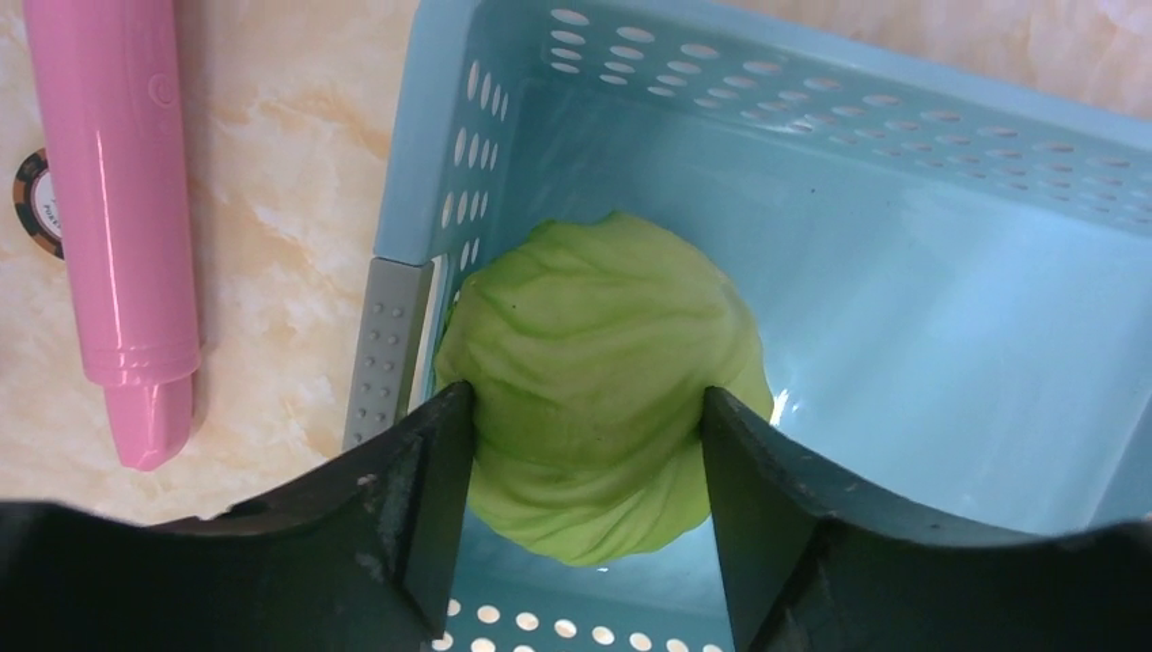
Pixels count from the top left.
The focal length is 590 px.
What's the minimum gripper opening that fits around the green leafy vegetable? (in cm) 7.4 cm
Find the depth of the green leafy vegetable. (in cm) 13.5 cm
